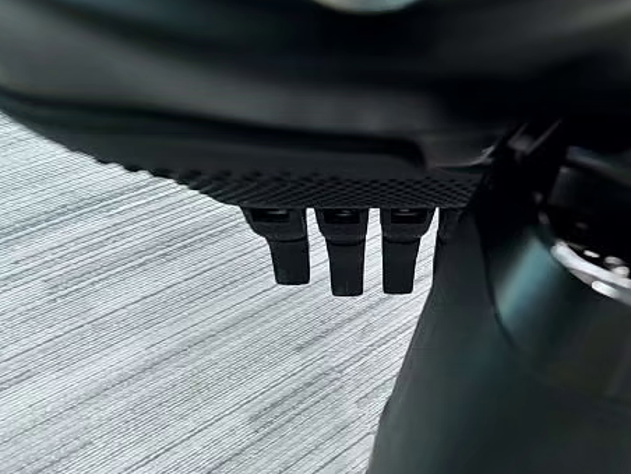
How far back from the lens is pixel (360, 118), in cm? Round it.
6
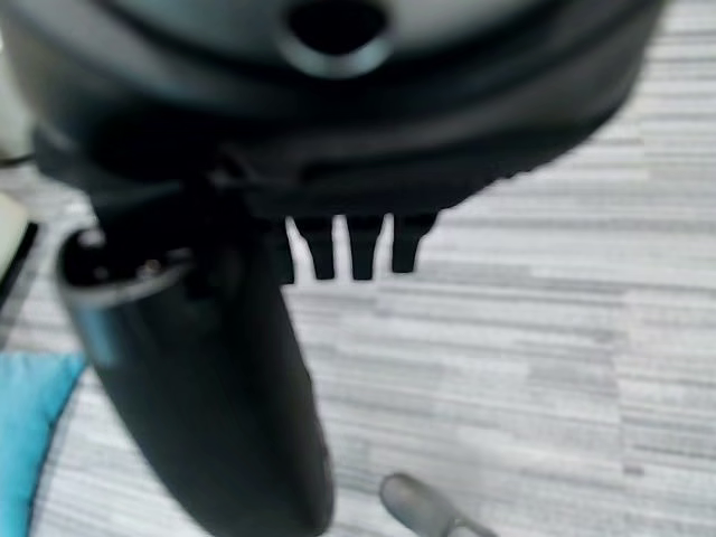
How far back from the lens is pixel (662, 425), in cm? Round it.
50
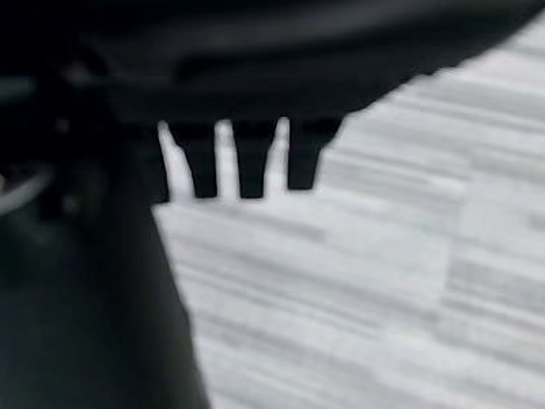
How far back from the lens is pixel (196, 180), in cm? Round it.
14
